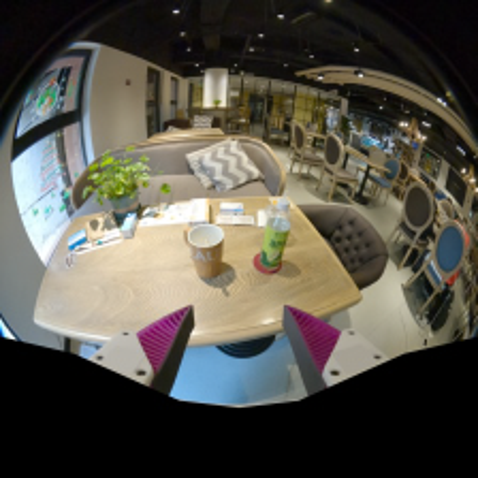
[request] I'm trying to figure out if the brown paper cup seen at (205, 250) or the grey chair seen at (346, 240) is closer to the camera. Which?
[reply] The brown paper cup.
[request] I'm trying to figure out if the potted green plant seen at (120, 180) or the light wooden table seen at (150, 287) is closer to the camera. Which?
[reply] The light wooden table.
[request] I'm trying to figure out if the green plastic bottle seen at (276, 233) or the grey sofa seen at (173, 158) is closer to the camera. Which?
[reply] The green plastic bottle.
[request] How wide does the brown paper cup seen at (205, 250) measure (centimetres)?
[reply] 7.2 cm.
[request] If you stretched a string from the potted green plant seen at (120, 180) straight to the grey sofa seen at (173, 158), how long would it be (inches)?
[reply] 41.9 in.
